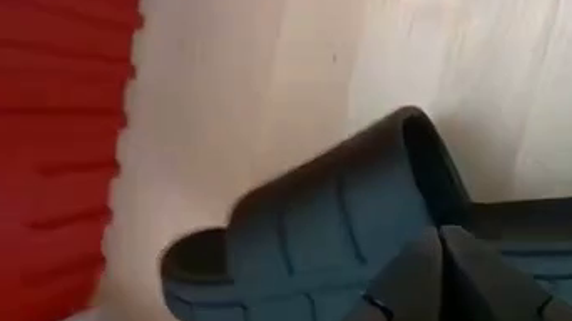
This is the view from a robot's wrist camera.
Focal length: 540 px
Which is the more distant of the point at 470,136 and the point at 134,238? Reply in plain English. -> Depth comparison of the point at 470,136 and the point at 134,238: the farther is the point at 134,238.
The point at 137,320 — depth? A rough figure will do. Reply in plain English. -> The point at 137,320 lies at roughly 362 mm from the camera.
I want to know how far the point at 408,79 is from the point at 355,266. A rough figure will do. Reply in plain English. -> The point at 408,79 and the point at 355,266 are 127 mm apart.
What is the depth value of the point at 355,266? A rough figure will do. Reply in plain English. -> From the lens, the point at 355,266 is about 172 mm away.
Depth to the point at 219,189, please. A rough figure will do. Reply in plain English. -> In this image, the depth of the point at 219,189 is roughly 327 mm.
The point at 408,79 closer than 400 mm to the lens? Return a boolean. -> true
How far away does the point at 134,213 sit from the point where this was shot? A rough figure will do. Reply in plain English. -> In this image, the depth of the point at 134,213 is roughly 361 mm.
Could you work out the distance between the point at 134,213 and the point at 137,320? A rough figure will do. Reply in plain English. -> Going straight from the point at 134,213 to the point at 137,320 covers 68 mm.
